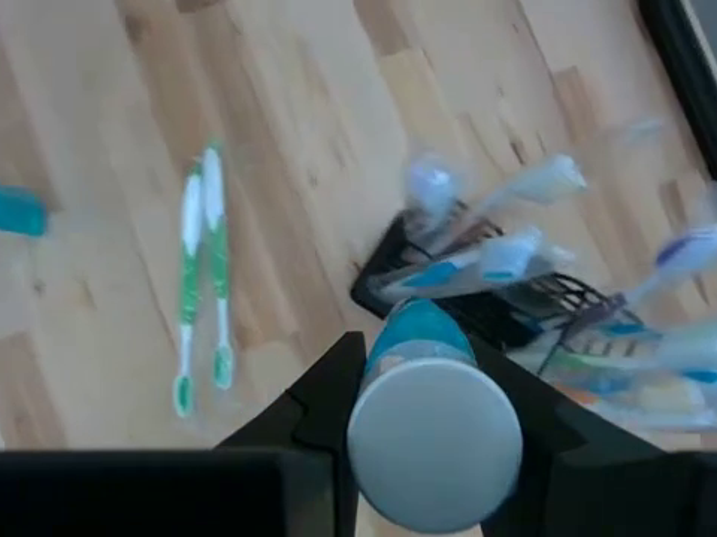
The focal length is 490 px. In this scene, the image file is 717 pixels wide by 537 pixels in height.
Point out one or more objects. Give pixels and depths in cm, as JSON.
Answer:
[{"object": "small teal bottle", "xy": [430, 402], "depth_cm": 6.5}]

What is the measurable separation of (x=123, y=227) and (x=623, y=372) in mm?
339

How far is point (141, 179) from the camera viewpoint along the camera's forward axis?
0.365 meters

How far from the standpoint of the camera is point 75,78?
0.369 metres

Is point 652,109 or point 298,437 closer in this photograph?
point 298,437

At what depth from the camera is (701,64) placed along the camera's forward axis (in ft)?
1.261

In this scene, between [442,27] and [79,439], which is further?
[442,27]

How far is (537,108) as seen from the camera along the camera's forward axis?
391mm

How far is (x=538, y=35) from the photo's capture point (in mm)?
396

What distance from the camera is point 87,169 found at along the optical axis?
1.192ft

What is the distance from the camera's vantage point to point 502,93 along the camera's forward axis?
39.0 centimetres

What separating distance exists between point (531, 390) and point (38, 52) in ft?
1.438

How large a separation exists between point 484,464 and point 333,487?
2.0cm

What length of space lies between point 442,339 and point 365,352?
0.65 inches

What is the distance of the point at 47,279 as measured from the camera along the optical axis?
35.4 centimetres

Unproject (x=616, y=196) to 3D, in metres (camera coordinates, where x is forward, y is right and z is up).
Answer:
(0.388, 0.208, 0.058)

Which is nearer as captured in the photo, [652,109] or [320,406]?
[320,406]

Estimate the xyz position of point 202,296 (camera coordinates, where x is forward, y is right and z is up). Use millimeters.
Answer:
(358, -115, -20)
